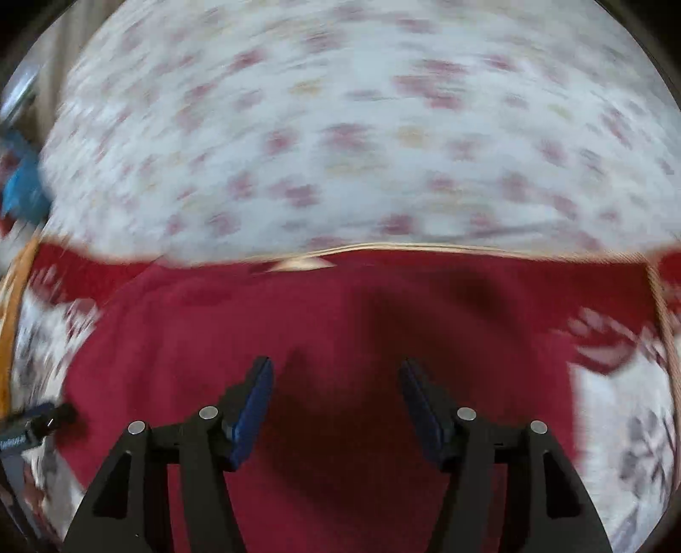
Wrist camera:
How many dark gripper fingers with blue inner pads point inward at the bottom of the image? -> Two
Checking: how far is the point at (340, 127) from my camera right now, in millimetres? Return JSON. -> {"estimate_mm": 198}
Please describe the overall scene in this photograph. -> A plain, dark red cloth item lies over a red and white patterned textile edged with a golden cord. Behind it is a pale fabric with a scattered pink and red floral print. Two black mechanical fingers reach in from the bottom, and the view is slightly blurred with darkened corners.
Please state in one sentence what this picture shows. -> The picture shows a dark red piece of fabric lying on patterned textiles, with black gripper fingers in the foreground.
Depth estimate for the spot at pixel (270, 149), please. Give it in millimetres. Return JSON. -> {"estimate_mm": 216}
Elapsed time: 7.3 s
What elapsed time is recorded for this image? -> 7.3 s
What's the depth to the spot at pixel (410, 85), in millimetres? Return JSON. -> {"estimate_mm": 172}
